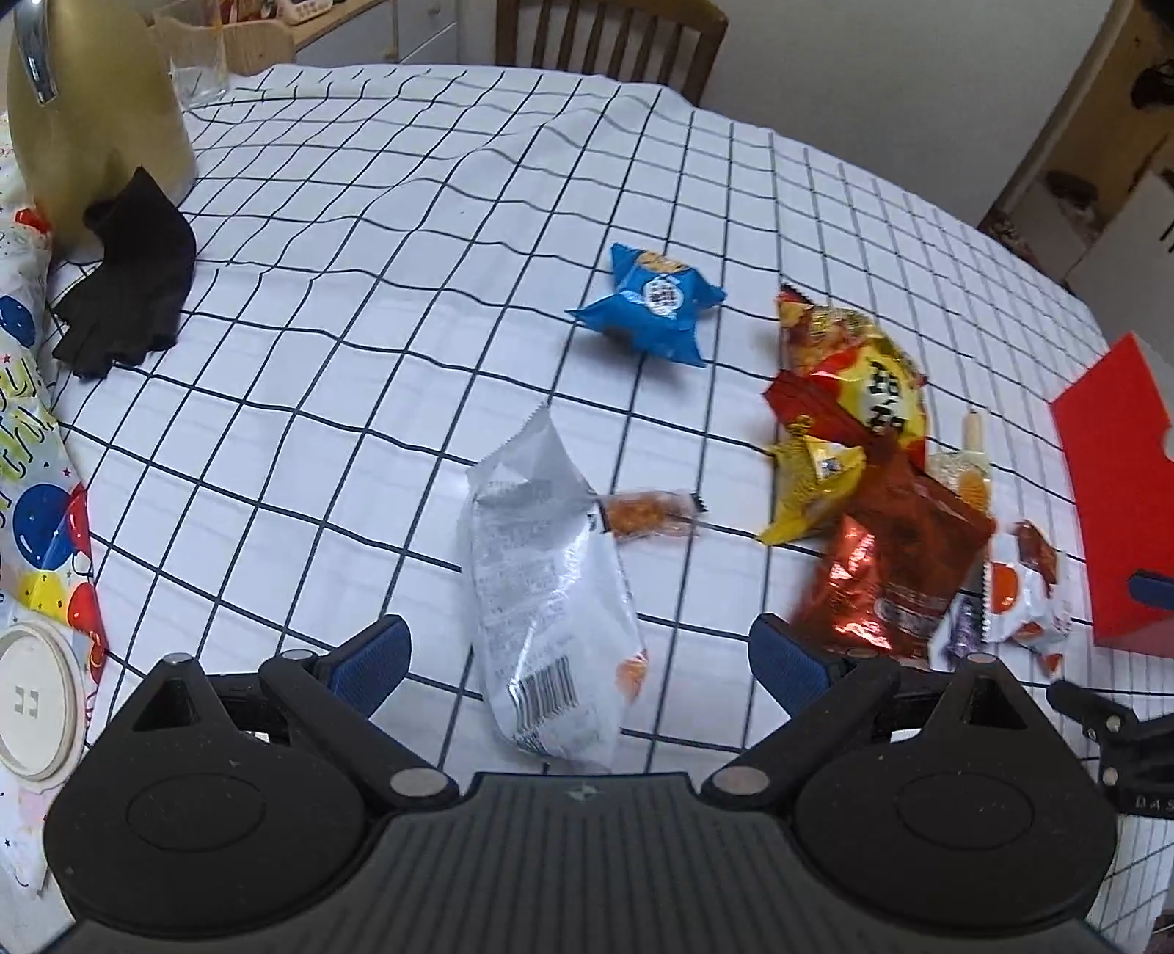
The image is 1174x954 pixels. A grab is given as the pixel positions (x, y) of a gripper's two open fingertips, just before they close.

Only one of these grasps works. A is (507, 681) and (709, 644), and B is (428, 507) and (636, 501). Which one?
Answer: B

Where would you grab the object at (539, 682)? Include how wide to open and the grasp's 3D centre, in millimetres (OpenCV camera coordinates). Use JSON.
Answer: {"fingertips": [[445, 625], [644, 594]], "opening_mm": 77, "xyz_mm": [-12, 46, 203]}

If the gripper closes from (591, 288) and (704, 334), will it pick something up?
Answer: Yes

